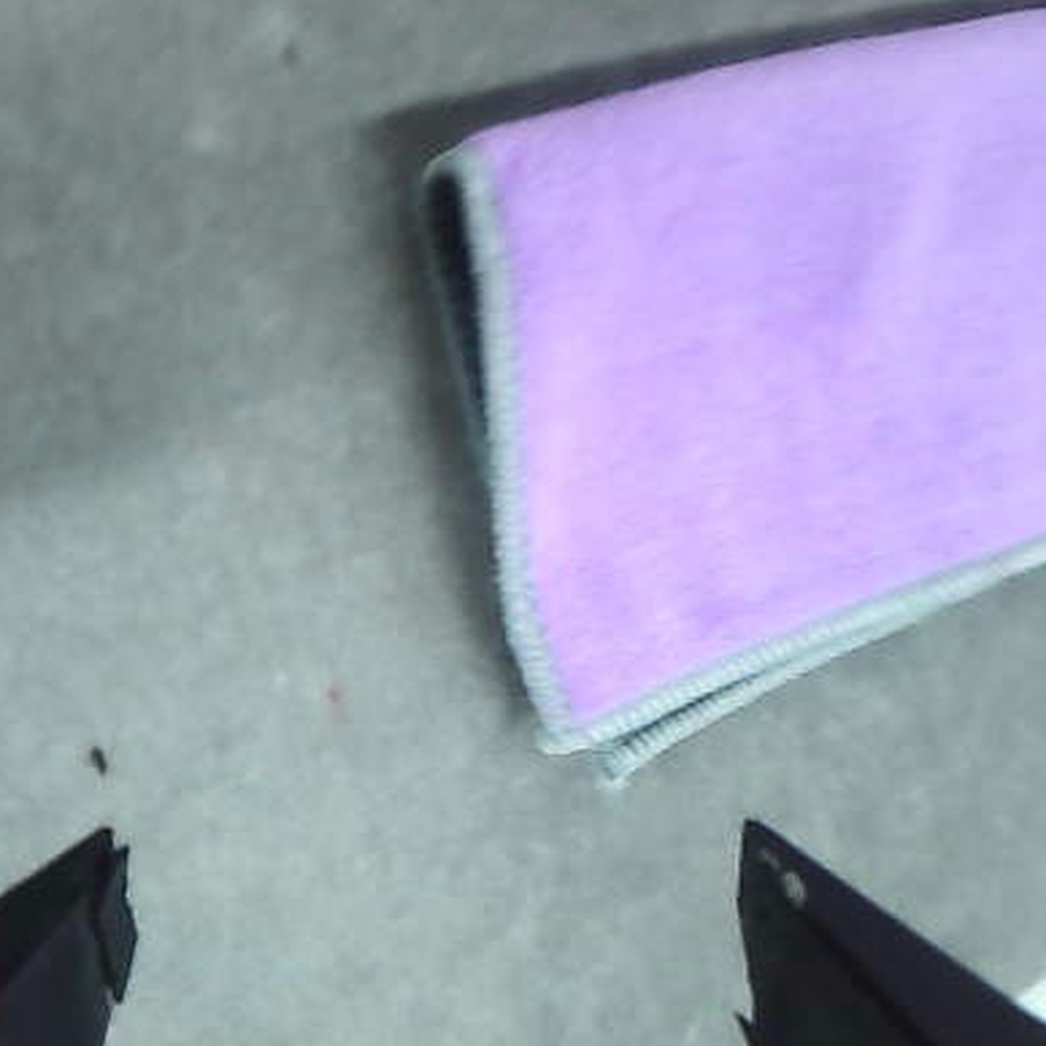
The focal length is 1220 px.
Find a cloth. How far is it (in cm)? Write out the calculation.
Location: (860, 360)
Endpoints: (830, 45), (944, 607)
Size in the image = sqrt((944 - 830)**2 + (607 - 45)**2) = 573 px
True size ~ 12.3 cm
Depth = focal length * true size / size in the image = 1220 * 12.3 / 573 = 26.2 cm
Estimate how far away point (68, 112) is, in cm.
19.7
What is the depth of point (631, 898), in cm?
26.5
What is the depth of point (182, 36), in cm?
20.3
